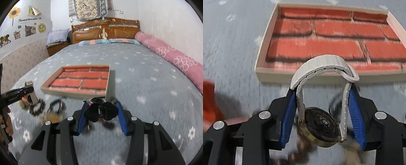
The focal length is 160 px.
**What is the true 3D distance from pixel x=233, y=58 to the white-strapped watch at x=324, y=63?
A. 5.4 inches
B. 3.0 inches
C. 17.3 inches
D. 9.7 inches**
D

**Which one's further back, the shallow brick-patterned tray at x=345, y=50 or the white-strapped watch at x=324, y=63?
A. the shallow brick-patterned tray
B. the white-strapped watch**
A

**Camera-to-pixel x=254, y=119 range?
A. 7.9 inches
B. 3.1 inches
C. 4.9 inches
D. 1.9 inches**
B

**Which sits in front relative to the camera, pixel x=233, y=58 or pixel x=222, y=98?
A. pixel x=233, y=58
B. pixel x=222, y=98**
B

